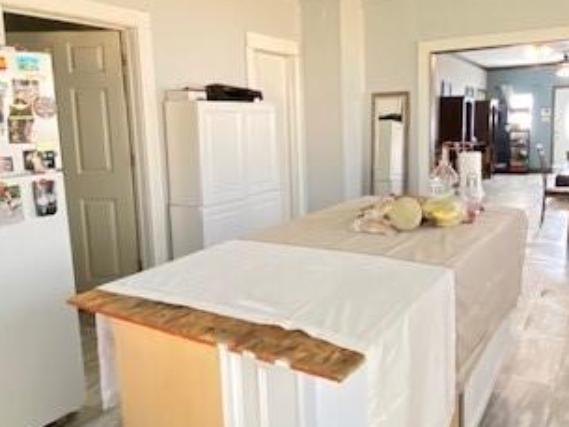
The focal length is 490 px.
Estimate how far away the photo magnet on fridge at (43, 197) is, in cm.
209.2
